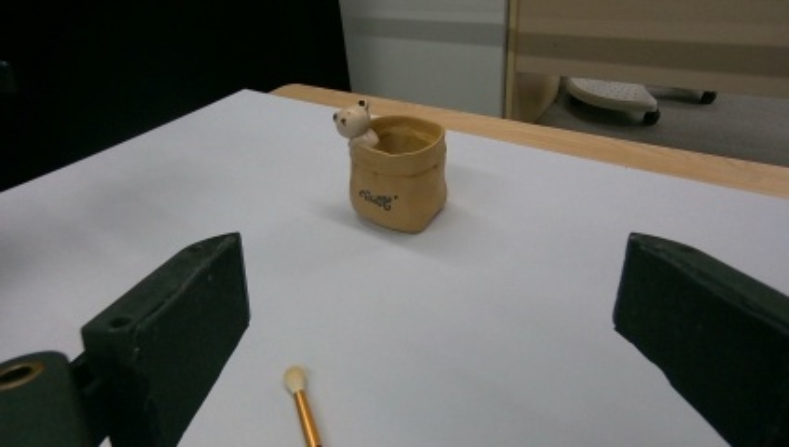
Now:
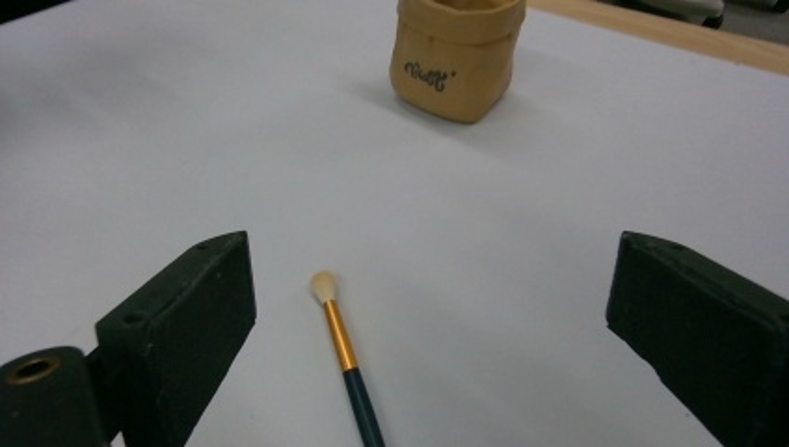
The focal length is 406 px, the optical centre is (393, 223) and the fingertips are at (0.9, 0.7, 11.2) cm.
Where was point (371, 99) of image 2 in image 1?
[335, 218]
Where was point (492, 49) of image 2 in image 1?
[422, 177]
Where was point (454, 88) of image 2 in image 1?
[398, 207]
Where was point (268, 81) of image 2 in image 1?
[251, 208]
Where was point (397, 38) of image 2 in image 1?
[351, 174]
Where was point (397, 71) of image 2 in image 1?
[354, 197]
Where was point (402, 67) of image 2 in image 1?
[358, 194]
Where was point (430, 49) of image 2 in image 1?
[376, 180]
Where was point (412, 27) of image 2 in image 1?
[360, 166]
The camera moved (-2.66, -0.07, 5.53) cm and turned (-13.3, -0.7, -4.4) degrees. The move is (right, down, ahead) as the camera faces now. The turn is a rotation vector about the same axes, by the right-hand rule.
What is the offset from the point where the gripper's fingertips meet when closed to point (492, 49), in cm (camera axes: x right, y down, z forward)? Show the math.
In image 1: (422, 177)
Lens distortion: small
With the camera's turn undone = (422, 177) rotated by (13.3, 0.7, 4.4) degrees = (436, 80)
Disparity in x = 436 - 492 = -56 px
Pixels from centre = 436 - 393 = 43 px
Depth = (focal length × move right - pixels from centre × move ahead) / disparity = (406 × (-2.66) - 43 × 5.53) / (-56) = (-1079.96 - 237.79) / (-56) = -1317.75 / (-56) = 23.5 cm
Right of the camera = (x - centre x) × depth / focal length = (492 - 393) × 23.5 / 406 = 5.7 cm
Down from the camera = (y - centre y) × depth / focal length = (49 - 223) × 23.5 / 406 = -10.1 cm
Offset = (right, down, depth) - fingertips = (5.7, -10.1, 23.5) - (0.9, 0.7, 11.2) = (4.8, -10.8, 12.3) cm
Would the fingertips close on that exact spot? no
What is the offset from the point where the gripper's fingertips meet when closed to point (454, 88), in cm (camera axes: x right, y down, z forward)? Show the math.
In image 1: (398, 207)
Lens distortion: small
With the camera's turn undone = (398, 207) rotated by (13.3, 0.7, 4.4) degrees = (408, 111)
Disparity in x = 408 - 454 = -46 px
Pixels from centre = 408 - 393 = 15 px
Depth = (focal length × move right - pixels from centre × move ahead) / disparity = (406 × (-2.66) - 15 × 5.53) / (-46) = (-1079.96 - 82.95) / (-46) = -1162.91 / (-46) = 25.3 cm
Right of the camera = (x - centre x) × depth / focal length = (454 - 393) × 25.3 / 406 = 3.8 cm
Down from the camera = (y - centre y) × depth / focal length = (88 - 223) × 25.3 / 406 = -8.4 cm
Offset = (right, down, depth) - fingertips = (3.8, -8.4, 25.3) - (0.9, 0.7, 11.2) = (2.9, -9.1, 14.1) cm
Would the fingertips close on that exact spot? no
